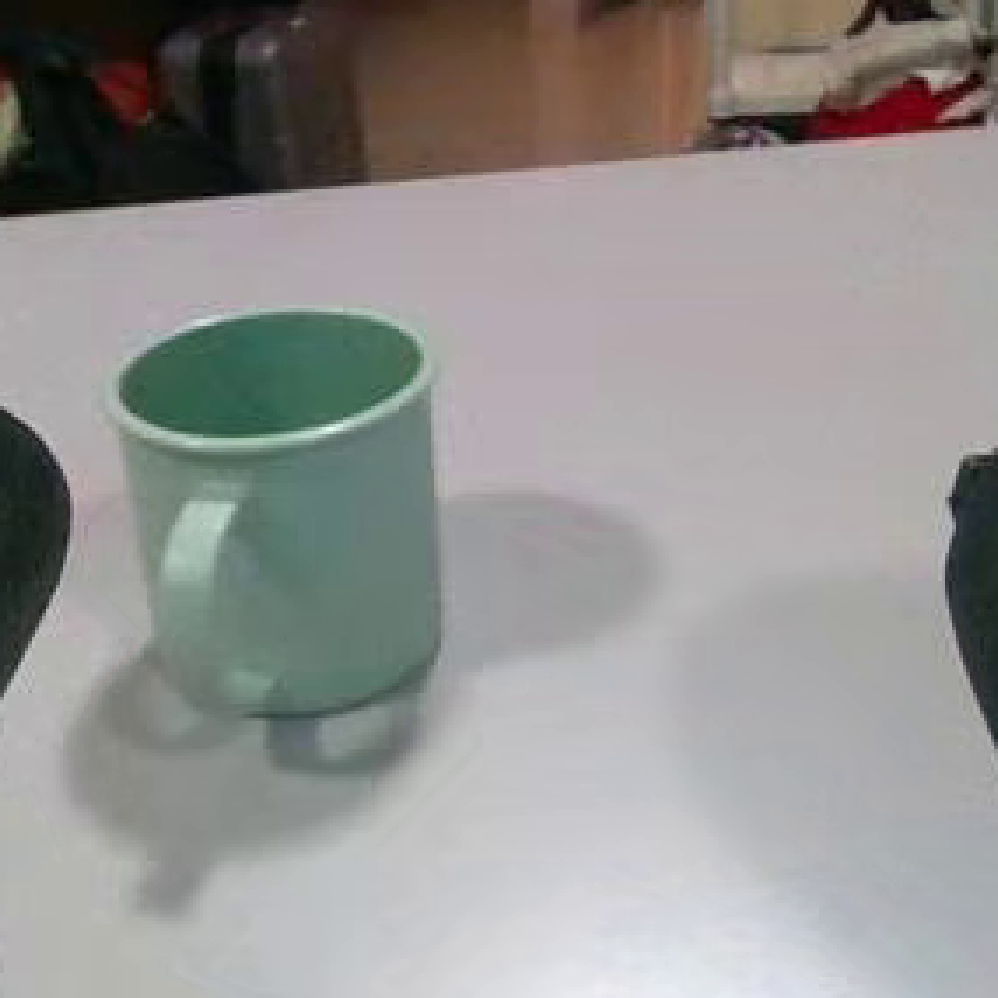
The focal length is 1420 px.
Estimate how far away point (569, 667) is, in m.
0.35
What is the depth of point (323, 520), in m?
0.31
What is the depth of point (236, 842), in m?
0.31
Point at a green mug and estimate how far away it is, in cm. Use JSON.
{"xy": [274, 516], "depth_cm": 30.3}
